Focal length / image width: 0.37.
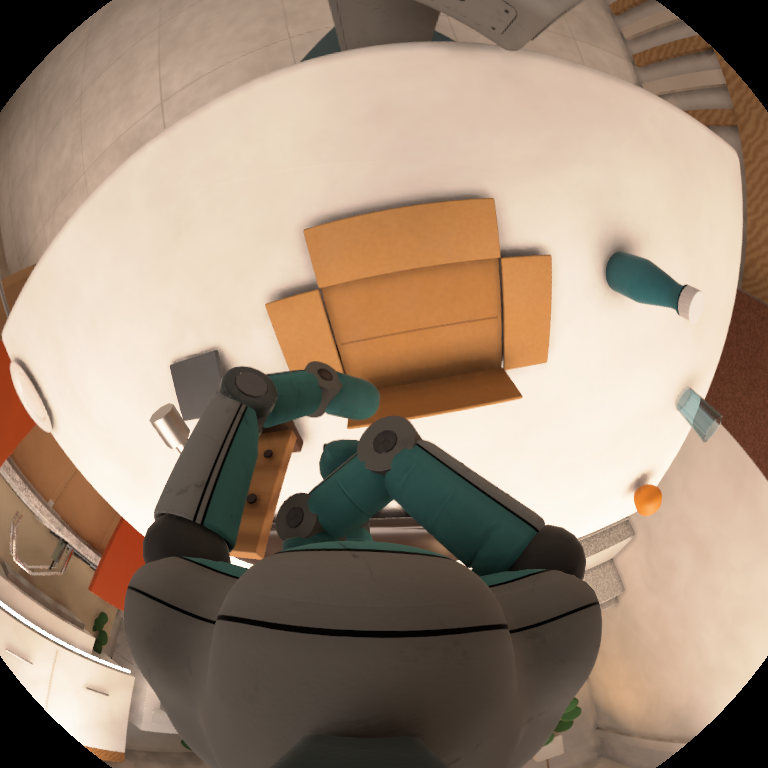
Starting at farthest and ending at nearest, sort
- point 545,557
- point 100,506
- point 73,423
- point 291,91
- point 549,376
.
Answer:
1. point 100,506
2. point 73,423
3. point 549,376
4. point 291,91
5. point 545,557

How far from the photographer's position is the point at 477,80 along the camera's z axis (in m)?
0.150

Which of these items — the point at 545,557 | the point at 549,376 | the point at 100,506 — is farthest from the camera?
the point at 100,506

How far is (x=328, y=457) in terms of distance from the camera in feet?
0.338

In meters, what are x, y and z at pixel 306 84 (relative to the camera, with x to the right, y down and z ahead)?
(-0.074, -0.286, 0.154)

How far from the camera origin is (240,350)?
1.013 feet

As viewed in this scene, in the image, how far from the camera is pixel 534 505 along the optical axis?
1.668ft

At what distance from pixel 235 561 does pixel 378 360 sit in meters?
0.834

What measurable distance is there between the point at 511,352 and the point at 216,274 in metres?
0.340

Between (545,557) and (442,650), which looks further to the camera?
(545,557)

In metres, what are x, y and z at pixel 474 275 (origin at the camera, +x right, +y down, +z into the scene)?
(0.090, -0.107, 0.257)

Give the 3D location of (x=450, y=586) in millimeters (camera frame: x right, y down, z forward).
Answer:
(7, 23, 26)

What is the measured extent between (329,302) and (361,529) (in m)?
0.213

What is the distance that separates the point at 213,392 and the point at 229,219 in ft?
0.671

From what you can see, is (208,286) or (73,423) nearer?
(208,286)

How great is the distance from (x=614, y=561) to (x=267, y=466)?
8.556 ft

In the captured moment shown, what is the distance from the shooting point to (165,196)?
200 millimetres

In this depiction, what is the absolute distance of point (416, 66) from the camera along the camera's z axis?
0.145m

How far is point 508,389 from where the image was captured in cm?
27.4

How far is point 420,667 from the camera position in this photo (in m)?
0.017

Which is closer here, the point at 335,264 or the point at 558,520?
the point at 335,264

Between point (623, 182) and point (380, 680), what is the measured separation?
429 mm

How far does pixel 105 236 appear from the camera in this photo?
0.206 meters
